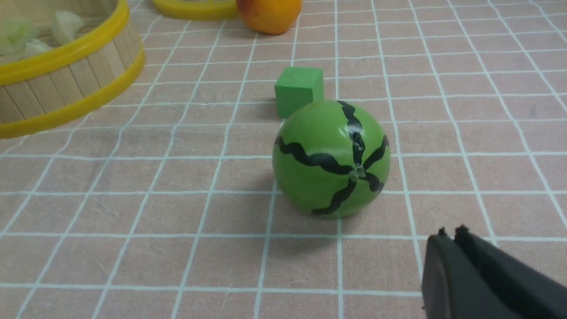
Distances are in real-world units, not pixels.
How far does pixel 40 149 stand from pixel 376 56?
1.095 ft

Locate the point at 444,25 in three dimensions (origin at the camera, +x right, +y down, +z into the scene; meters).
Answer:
(0.184, -0.154, 0.463)

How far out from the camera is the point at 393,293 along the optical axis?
0.228 m

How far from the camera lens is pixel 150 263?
0.260m

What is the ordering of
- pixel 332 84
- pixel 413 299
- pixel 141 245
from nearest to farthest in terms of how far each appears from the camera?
pixel 413 299
pixel 141 245
pixel 332 84

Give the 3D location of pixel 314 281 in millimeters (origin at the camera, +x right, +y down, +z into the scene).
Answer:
(18, 72, 238)

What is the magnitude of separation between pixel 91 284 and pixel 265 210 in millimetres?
118

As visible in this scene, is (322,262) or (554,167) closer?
(322,262)

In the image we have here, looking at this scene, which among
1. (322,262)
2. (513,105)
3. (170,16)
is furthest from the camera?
(170,16)

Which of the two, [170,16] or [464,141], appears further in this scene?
[170,16]

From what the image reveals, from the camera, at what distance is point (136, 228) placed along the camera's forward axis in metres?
0.284

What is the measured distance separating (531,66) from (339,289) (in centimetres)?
30.3

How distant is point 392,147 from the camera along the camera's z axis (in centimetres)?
31.9

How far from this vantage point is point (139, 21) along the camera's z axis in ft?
1.823

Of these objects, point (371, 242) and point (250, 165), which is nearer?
point (371, 242)

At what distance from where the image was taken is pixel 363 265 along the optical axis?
0.243 m

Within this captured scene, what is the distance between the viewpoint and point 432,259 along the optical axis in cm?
9.7

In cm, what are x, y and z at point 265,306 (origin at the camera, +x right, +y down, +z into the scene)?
(-1.0, 8.4, 23.0)

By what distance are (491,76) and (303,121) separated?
0.237 metres

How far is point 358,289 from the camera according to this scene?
23.1cm

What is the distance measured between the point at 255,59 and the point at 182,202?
0.690 feet

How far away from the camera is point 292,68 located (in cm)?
35.9

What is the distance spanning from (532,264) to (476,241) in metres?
0.168
